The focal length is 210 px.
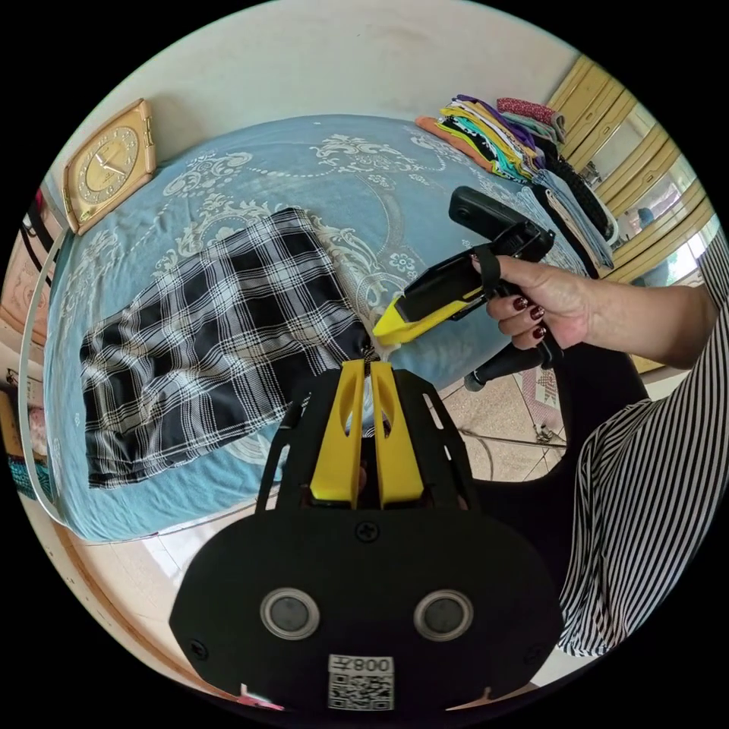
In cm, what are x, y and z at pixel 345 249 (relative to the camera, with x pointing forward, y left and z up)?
(34.1, 3.9, 21.7)

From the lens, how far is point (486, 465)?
102.6 cm

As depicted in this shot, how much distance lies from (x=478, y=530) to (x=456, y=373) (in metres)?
0.313

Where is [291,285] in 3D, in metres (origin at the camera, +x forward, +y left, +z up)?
(0.293, 0.114, 0.129)

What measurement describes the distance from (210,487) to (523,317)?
1.377ft

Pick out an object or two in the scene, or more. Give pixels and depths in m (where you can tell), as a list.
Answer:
- blue bedspread (425, 220): 0.403 m
- checkered pants (219, 334): 0.238 m
- clock (106, 166)

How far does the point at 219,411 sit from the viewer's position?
0.211 meters

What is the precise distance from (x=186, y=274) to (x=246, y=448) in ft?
0.972

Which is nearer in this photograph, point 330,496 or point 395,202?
point 330,496

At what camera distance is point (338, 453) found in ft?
0.241

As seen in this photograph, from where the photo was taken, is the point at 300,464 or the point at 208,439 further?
the point at 208,439

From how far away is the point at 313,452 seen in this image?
0.073m

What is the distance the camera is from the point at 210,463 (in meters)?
0.223

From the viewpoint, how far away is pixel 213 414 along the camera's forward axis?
20.8 cm

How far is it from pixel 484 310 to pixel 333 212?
1.181 feet

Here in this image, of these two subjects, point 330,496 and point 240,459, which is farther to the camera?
point 240,459

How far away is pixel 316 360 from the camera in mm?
253

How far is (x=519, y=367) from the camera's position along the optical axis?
710 millimetres
